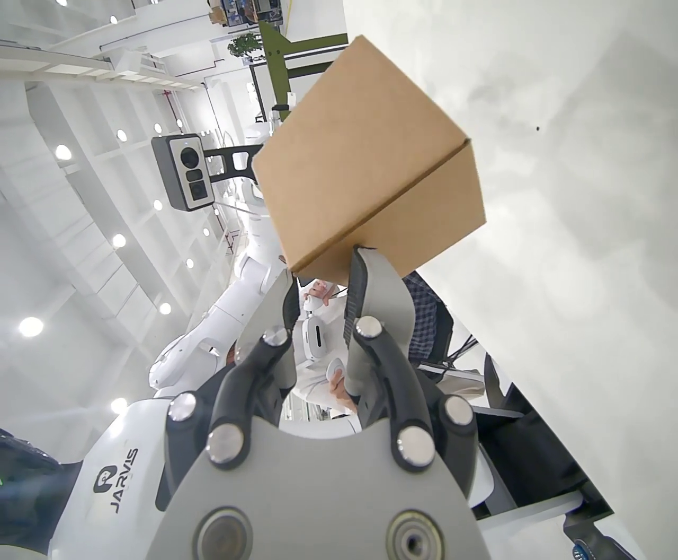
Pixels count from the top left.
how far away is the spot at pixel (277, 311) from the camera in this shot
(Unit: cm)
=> About 10.1cm
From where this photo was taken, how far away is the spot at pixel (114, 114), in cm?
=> About 390.4cm
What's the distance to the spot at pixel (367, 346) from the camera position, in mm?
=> About 80mm
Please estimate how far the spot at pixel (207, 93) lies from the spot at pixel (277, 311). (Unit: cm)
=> About 688.4cm
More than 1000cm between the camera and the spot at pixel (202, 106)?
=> No
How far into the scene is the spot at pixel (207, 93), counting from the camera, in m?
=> About 5.243m
